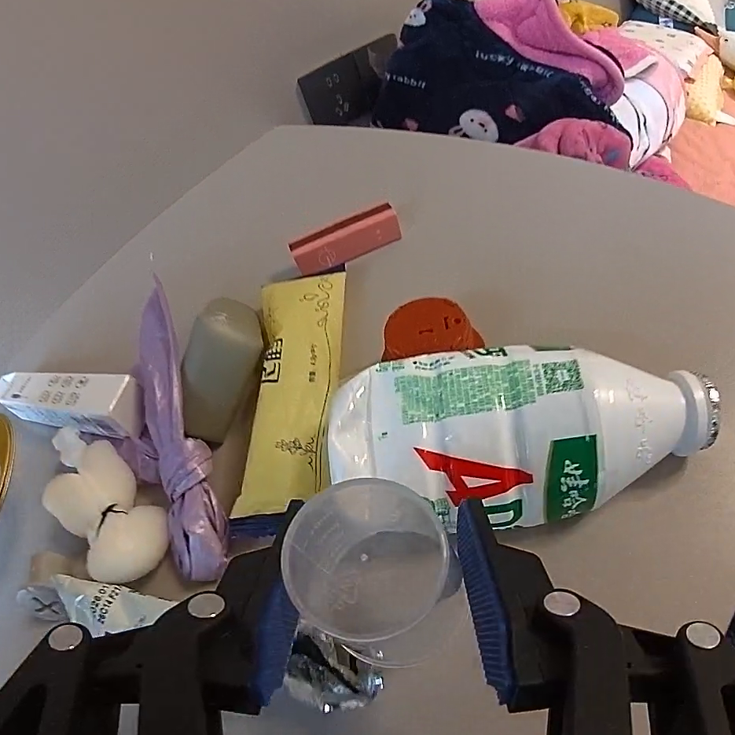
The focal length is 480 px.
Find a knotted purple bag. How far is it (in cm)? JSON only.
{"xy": [171, 431], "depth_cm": 19.4}
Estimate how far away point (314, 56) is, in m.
0.44
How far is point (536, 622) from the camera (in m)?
0.07
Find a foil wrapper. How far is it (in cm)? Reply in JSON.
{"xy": [328, 674], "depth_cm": 12.4}
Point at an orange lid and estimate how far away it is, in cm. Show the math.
Pixel: (431, 328)
Edges: (383, 332), (470, 320)
Apparent span = sqrt((470 - 383)^2 + (332 - 320)^2) = 88 px
Physical span ≈ 3.5 cm
Depth = focal length * physical span / apparent span = 480 * 3.5 / 88 = 19.1 cm
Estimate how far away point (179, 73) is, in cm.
34.3
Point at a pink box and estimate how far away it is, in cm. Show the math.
Pixel: (346, 237)
Edges: (293, 264), (398, 219)
Apparent span = sqrt((398 - 293)^2 + (264 - 219)^2) = 114 px
Physical span ≈ 6.6 cm
Depth = focal length * physical span / apparent span = 480 * 6.6 / 114 = 27.8 cm
